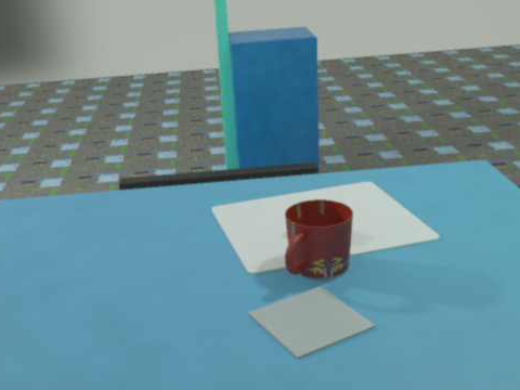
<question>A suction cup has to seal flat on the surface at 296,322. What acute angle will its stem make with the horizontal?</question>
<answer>approx. 90 deg</answer>
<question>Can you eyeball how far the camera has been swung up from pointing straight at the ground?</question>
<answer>approx. 67 deg</answer>
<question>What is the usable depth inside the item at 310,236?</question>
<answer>approx. 2.5in</answer>
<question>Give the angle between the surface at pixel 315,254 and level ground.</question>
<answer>approx. 86 deg</answer>
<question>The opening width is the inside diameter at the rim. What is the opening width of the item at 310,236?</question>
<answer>approx. 3.0in</answer>
